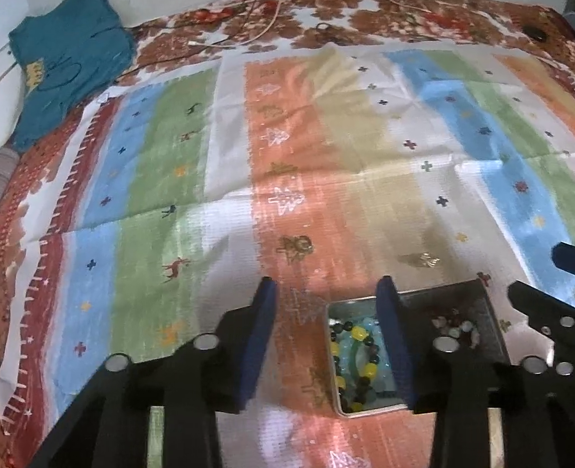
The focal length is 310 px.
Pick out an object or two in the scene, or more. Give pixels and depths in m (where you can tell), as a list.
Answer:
- metal tin [479,291]: 0.222 m
- yellow-and-dark bead bracelet [358,354]

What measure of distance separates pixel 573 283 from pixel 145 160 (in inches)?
24.62

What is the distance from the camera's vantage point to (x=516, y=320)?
0.780ft

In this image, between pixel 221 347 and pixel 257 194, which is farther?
pixel 257 194

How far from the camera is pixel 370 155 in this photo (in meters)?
0.393

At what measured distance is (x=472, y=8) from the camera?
0.657 m

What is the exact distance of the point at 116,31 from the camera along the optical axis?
0.658 metres

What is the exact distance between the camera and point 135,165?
0.436 m

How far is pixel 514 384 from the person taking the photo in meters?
0.057

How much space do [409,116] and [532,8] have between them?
933 mm

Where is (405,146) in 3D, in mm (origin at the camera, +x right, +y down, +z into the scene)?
(166, -123, 400)

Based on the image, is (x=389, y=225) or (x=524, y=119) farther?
(x=524, y=119)

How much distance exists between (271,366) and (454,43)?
0.836 meters

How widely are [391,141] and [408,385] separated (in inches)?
15.60

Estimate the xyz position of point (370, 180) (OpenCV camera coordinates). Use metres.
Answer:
(0.104, -0.066, 0.372)

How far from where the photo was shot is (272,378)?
0.821ft

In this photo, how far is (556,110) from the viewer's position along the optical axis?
1.449 feet

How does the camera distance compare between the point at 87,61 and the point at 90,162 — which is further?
the point at 87,61
